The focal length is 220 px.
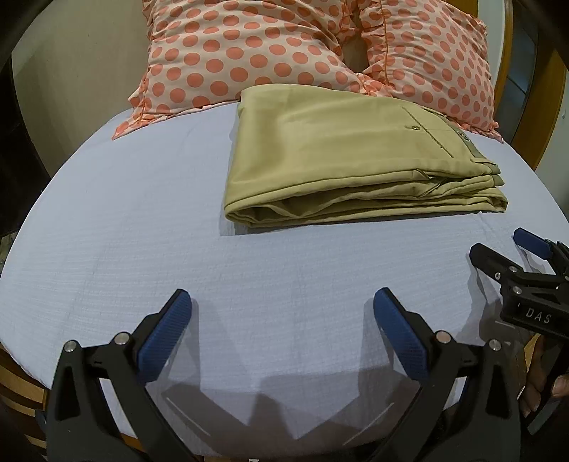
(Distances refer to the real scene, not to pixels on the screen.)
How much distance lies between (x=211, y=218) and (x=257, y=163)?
0.05 m

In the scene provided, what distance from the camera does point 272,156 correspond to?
0.536 feet

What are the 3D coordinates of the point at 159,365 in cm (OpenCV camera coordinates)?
(-5.0, 5.3, 6.6)

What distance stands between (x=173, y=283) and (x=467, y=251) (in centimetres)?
22.1

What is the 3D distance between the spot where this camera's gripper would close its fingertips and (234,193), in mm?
67

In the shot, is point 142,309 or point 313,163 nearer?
point 142,309

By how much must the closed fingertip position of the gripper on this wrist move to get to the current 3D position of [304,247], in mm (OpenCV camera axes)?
(14, -26, 7)

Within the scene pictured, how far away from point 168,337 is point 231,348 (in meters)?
0.03

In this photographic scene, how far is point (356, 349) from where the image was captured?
0.321ft

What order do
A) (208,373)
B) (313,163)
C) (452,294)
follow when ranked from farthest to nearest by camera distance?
1. (313,163)
2. (452,294)
3. (208,373)

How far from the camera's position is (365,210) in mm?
149

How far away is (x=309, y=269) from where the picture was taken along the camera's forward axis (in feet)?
0.42

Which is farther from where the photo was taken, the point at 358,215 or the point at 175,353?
the point at 358,215

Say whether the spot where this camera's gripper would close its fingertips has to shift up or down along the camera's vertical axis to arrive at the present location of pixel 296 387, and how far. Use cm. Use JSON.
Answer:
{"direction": "down", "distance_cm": 4.0}

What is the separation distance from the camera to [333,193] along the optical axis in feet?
0.45

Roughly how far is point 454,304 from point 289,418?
123 millimetres

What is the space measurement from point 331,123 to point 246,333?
20.9 centimetres

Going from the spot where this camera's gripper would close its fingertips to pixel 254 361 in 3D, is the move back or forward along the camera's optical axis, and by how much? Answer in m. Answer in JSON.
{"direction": "back", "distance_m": 0.035}

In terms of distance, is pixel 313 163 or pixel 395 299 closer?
pixel 395 299

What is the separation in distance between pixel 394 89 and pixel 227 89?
32.5 cm

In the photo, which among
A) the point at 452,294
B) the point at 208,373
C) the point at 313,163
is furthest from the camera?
the point at 313,163

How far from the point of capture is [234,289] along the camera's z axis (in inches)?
4.73

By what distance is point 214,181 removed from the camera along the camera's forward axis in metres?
0.18

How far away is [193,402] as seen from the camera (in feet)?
0.26

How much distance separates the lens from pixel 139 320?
10.3cm

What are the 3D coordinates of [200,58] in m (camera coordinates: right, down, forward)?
(-0.136, -0.285, 0.255)

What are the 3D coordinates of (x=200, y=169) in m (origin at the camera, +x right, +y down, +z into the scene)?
(-0.078, -0.060, 0.191)
